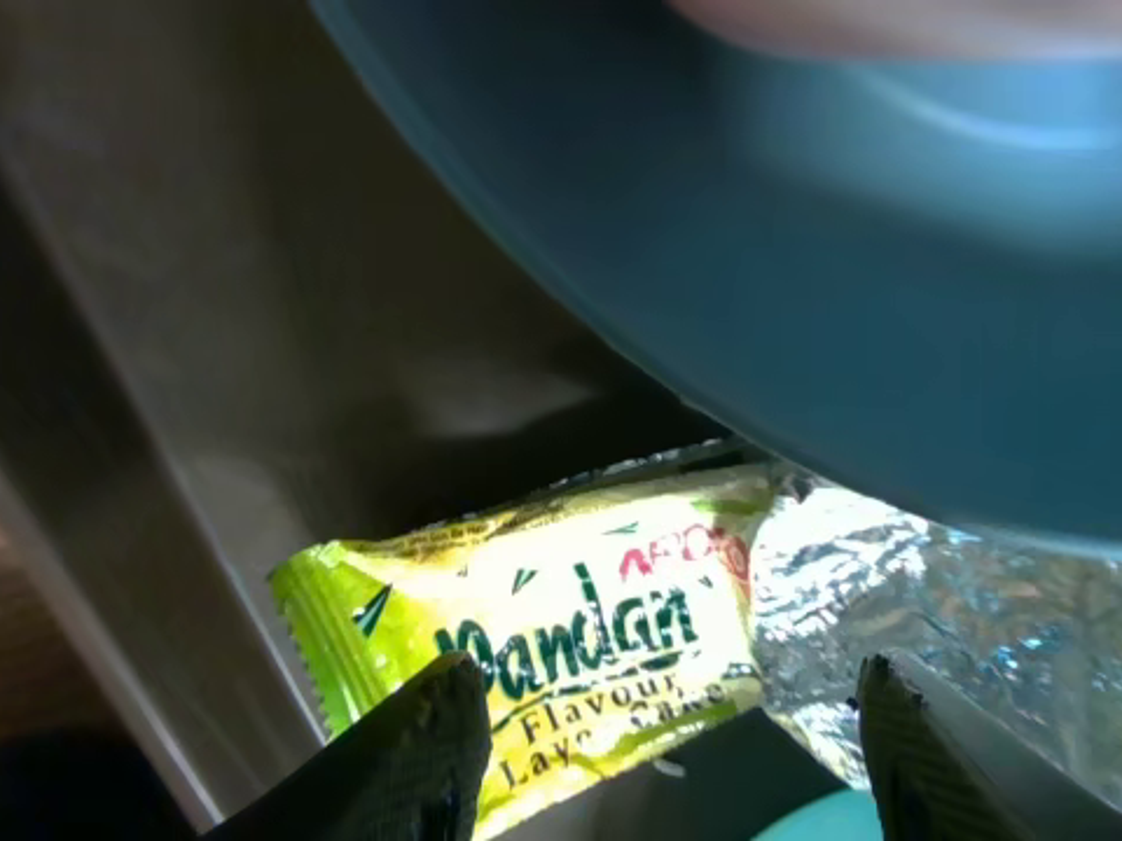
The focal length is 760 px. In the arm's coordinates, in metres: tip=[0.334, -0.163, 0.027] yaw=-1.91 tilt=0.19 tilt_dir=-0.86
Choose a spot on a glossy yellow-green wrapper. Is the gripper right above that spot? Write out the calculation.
Glossy yellow-green wrapper: pixel (585, 585)
Where the gripper would land: (650, 629)
Gap right in the picture ≈ -0.010 m
Gap up in the picture ≈ 0.007 m
Picture right, in the arm's axes = (cos(yaw), sin(yaw)) = (cos(-1.91), sin(-1.91)) = (-0.333, -0.943)
Picture up, in the arm's axes = (-sin(yaw), cos(yaw)) = (0.943, -0.333)
Move = gap right · picture right + gap up · picture up = -0.010 · (-0.333, -0.943) + 0.007 · (0.943, -0.333) = (0.010, 0.007) m
Goal = tip + move = (0.334, -0.163) + (0.010, 0.007) = (0.344, -0.156) m
Distance to move = √(0.010² + 0.007²) = 0.012 m
Lined up (within 0.02 m)? 0.012 < 0.02, so yes
